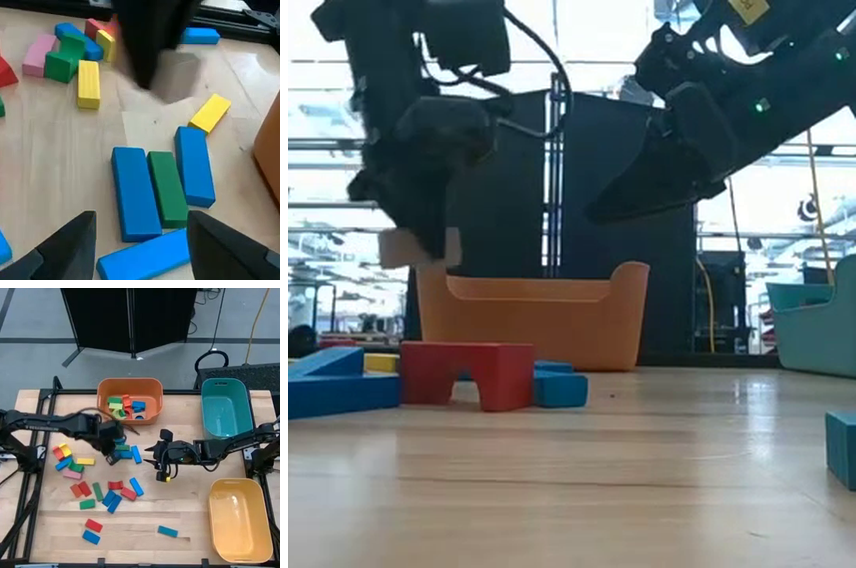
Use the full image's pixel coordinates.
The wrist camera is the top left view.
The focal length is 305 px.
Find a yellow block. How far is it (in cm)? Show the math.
Pixel: (211, 111)
Edge pixels: (200, 106), (219, 121)
Apparent span = sqrt((219 - 200)^2 + (121 - 106)^2) = 24 px
Actual span ≈ 2.6 cm
Distance = focal length * actual span / apparent span = 305 * 2.6 / 24 = 33.0 cm
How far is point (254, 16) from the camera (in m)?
0.531
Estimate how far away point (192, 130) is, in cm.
31.5
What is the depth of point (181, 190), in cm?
26.2
